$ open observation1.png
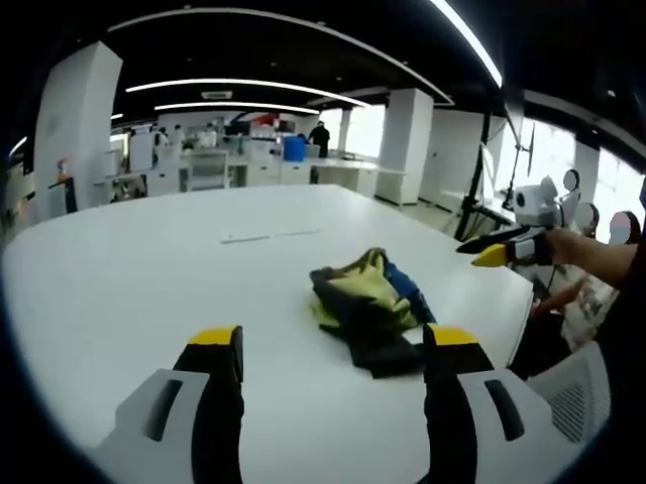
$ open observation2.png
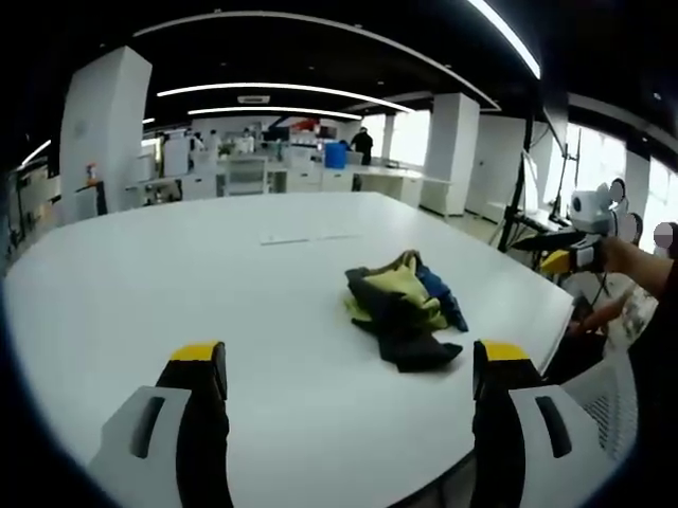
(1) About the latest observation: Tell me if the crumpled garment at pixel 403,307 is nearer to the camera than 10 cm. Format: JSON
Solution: {"result": false}
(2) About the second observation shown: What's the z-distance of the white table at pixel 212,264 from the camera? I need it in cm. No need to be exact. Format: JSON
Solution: {"result_cm": 43}
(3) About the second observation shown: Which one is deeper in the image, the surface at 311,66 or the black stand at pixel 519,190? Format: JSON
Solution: {"result": "surface at 311,66"}
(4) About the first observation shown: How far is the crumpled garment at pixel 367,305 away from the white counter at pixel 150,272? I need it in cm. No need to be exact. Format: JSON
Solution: {"result_cm": 42}
